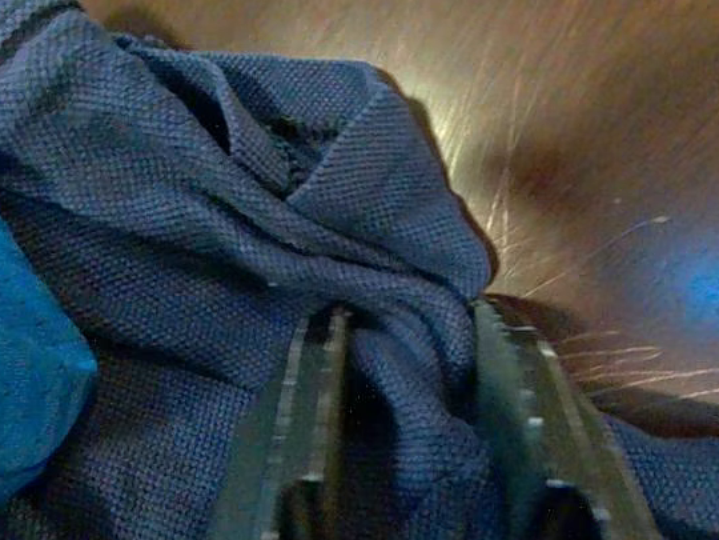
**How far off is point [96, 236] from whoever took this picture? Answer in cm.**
9.4

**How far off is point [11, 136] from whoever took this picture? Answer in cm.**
8.6

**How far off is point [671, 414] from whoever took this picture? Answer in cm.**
9.9

